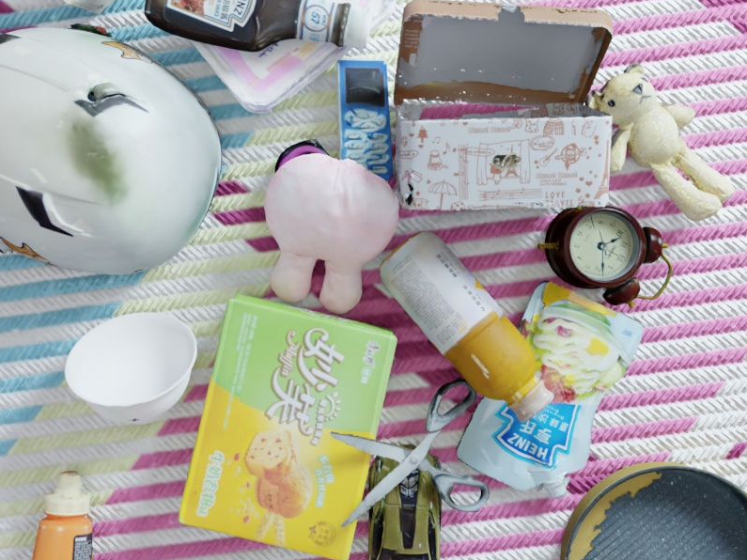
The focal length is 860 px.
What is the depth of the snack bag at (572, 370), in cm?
80.0
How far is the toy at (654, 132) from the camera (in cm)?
78.9
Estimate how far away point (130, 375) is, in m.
0.76
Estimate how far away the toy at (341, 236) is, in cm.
78.3
